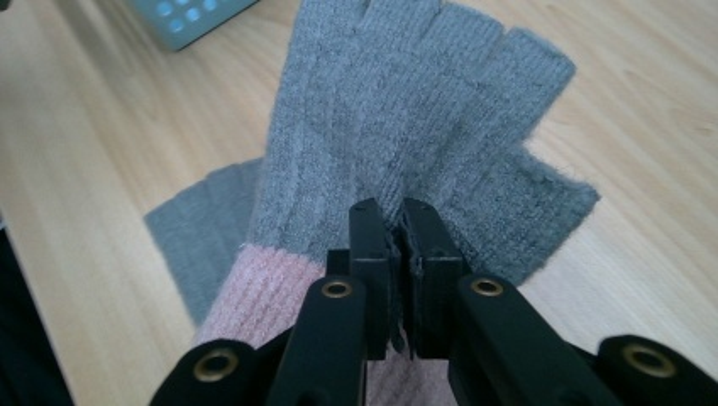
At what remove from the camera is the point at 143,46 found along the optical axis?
296 millimetres

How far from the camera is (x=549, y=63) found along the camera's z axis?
99mm

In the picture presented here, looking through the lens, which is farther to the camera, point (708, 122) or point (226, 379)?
point (708, 122)

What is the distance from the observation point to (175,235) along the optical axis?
0.243m

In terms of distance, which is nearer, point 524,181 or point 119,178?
point 524,181

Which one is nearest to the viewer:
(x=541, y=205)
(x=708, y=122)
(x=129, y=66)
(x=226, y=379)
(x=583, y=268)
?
(x=226, y=379)

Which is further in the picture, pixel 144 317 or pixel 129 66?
pixel 129 66

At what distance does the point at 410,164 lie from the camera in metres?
0.097

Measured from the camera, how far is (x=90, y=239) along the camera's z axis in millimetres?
247

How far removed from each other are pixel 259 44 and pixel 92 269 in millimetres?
201

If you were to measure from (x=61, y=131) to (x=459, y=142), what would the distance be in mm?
311

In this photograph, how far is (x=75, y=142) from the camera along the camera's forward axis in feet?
0.893

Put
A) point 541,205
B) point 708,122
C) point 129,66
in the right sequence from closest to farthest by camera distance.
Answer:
point 541,205
point 708,122
point 129,66

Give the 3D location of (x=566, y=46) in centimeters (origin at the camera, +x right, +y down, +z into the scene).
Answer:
(15.3, -11.5, 26.9)

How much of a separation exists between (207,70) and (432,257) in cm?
27.4

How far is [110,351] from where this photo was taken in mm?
224

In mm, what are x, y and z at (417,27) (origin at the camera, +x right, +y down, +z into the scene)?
(17, -50, 106)

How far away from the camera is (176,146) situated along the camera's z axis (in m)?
0.265

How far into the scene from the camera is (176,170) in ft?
0.850

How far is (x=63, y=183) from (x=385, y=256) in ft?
0.946

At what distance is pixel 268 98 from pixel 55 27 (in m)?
0.206

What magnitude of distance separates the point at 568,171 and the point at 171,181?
26.8 centimetres

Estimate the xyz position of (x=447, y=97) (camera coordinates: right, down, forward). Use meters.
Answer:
(0.024, -0.028, 0.099)
